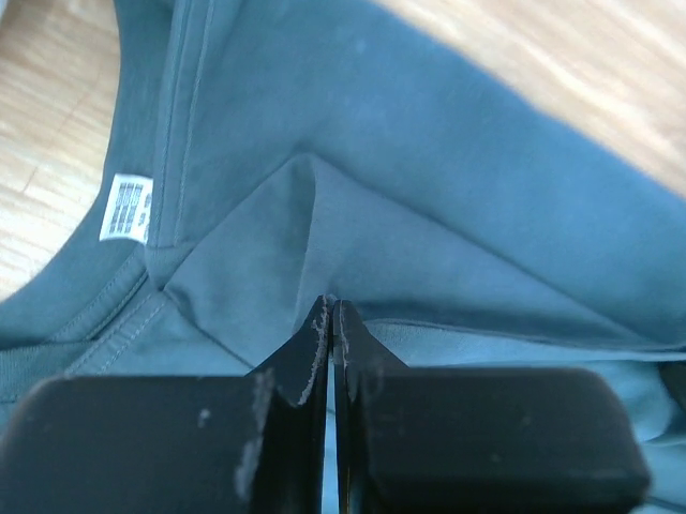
Depth reading at the collar label near (127, 207), in millimetres? Return JSON.
Answer: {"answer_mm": 154}
What distance separates the blue-grey cloth near (429, 182) from the camera, in millimetres? Return JSON.
Answer: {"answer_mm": 178}
Which sits further from the lens, pixel (93, 431) or pixel (563, 209)? Return JSON.
Answer: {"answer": "pixel (563, 209)"}
From where this photo was taken, how far away is pixel (538, 301), in millimetres? Return JSON.
Answer: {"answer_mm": 190}
